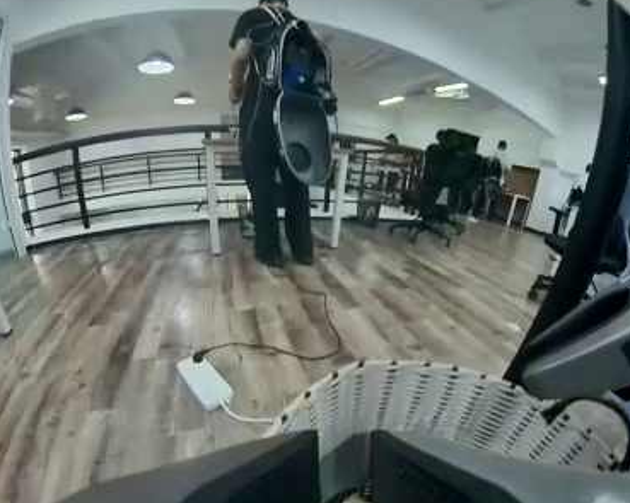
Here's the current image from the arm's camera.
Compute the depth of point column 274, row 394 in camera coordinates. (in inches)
26.2 inches.
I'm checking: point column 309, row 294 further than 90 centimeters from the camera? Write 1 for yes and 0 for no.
1
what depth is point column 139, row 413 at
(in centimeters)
55.6 centimeters.
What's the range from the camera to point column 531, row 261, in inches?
89.2 inches.
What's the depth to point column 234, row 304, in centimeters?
113.7 centimeters.
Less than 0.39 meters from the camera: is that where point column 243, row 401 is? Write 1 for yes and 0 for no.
0
